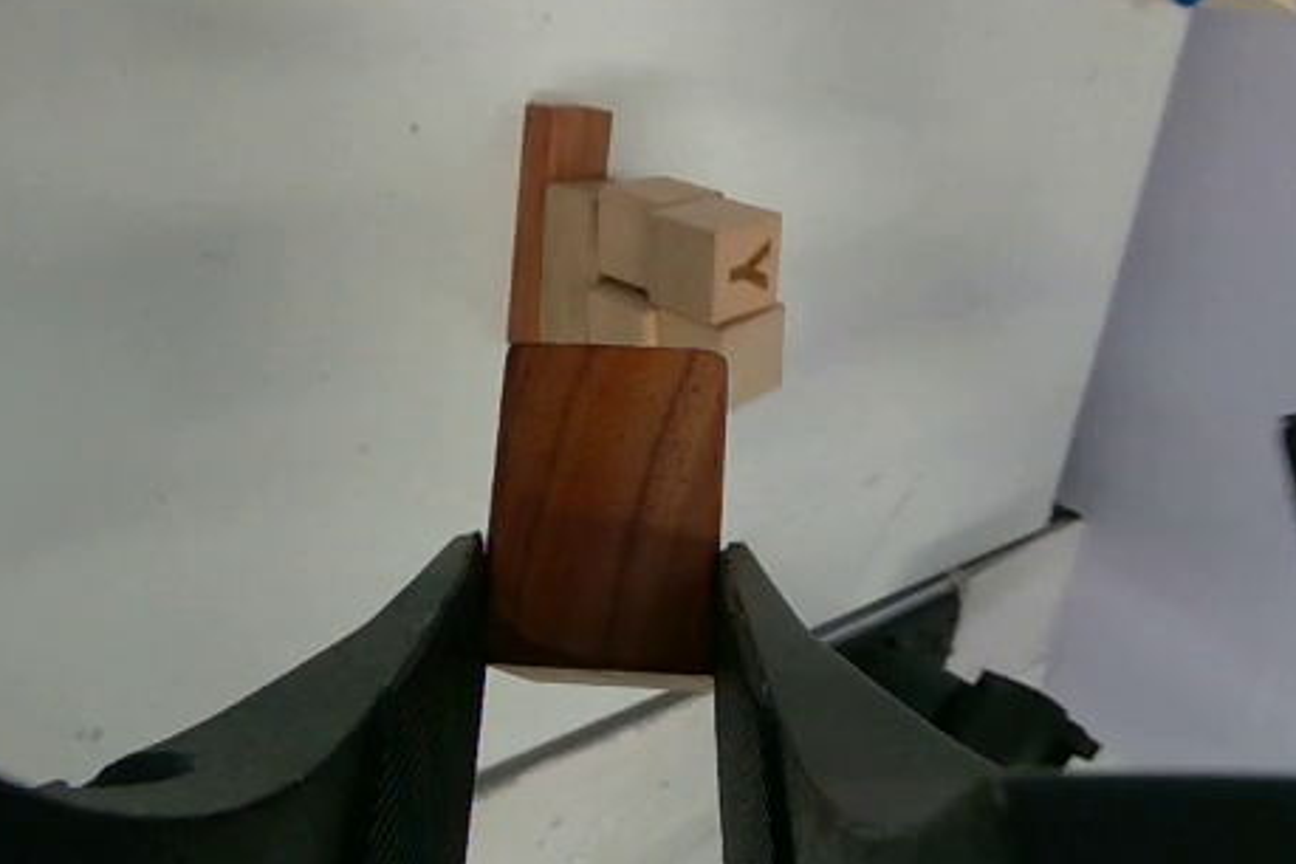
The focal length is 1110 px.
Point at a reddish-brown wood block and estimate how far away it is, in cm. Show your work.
Pixel: (611, 506)
Edge pixels: (595, 678), (615, 349)
Apparent size = √((615 − 595)² + (678 − 349)²) = 330 px
Actual size ≈ 4.2 cm
Distance from the camera = focal length × actual size / apparent size = 1110 × 4.2 / 330 = 14.1 cm
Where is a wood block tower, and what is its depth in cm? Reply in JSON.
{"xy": [662, 278], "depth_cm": 35.3}
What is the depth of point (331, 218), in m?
0.354
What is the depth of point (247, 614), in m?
0.382
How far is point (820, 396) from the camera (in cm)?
58.5
